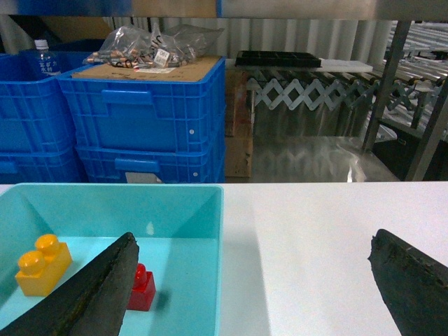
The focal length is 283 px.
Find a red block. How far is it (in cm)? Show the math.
Position in the image: (144, 290)
Endpoints: (138, 310), (148, 271)
Apparent size = sqrt((148 - 138)^2 + (310 - 271)^2) = 40 px
Physical size: about 4.8 cm
Distance = focal length * physical size / apparent size = 283 * 4.8 / 40 = 34.0 cm
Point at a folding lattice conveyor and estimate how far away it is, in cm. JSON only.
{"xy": [315, 92], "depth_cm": 149.5}
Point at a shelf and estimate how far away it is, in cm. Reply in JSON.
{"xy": [386, 84], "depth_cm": 121.2}
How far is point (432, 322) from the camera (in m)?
0.075
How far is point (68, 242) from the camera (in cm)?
44.3
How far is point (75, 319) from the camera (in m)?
0.066
